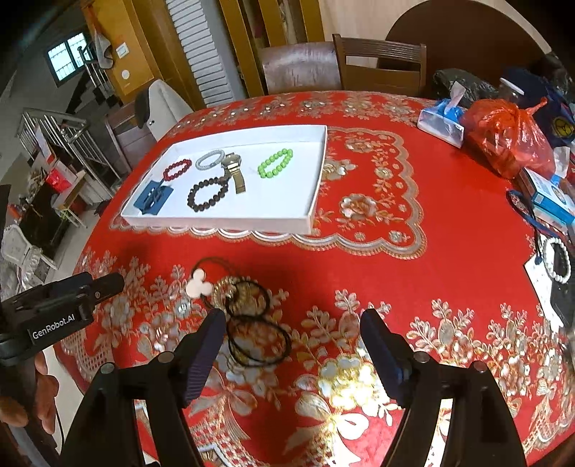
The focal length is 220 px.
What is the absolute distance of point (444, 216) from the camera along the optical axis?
0.781ft

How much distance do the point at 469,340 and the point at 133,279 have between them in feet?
1.426

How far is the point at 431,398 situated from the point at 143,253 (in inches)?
14.50

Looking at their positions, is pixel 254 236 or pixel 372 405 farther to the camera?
pixel 254 236

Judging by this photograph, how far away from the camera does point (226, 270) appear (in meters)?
0.249

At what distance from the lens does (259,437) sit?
153 millimetres

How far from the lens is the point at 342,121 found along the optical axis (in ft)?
1.270

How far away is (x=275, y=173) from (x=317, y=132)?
0.114 meters

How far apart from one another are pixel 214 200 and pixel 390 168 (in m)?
0.269

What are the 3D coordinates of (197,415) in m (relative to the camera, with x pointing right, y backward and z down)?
(-0.095, -0.168, 0.165)

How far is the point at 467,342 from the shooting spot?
16.0cm

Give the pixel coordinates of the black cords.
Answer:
(252,323)

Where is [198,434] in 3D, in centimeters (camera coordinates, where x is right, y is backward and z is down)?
(-9.3, -15.6, 18.3)

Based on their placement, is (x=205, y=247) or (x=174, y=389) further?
(x=205, y=247)

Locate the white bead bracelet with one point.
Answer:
(557, 260)

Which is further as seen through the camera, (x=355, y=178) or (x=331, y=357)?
(x=355, y=178)

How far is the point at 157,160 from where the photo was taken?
45.2 cm

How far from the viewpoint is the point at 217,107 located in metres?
0.567

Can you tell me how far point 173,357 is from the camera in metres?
0.074
